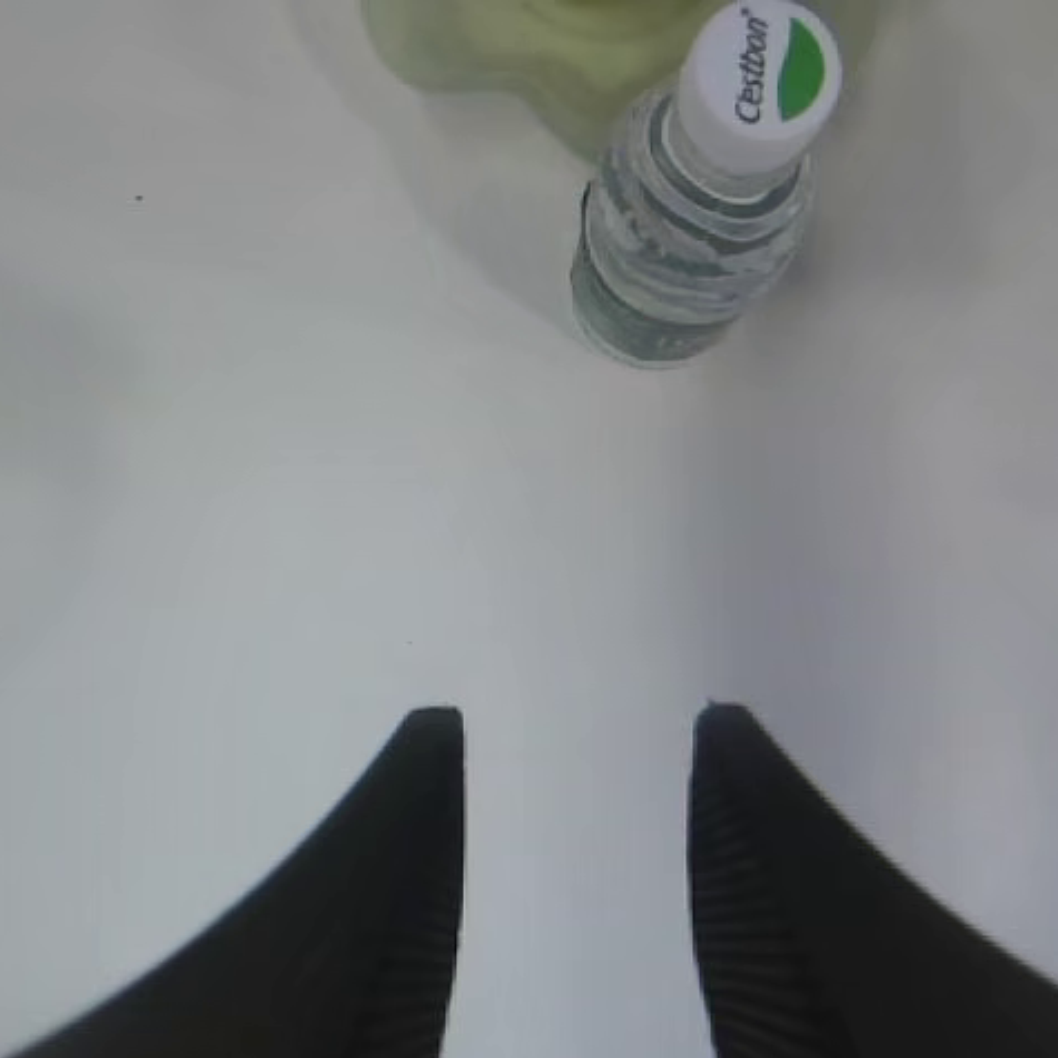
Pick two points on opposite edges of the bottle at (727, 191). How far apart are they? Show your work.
True size ~ 5.4 cm
Opposite edges: (615, 135), (804, 230)
Apparent size = sqrt((804 - 615)**2 + (230 - 135)**2) = 212 px
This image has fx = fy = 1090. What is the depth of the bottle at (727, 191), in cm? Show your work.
Distance = focal length * true size / apparent size = 1090 * 5.4 / 212 = 27.8 cm
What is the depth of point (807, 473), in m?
0.399
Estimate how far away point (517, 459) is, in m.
0.396
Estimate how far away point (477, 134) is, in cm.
40.3
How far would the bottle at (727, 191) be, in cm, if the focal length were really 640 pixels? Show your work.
Distance = focal length * true size / apparent size = 640 * 5.4 / 212 = 16.3 cm
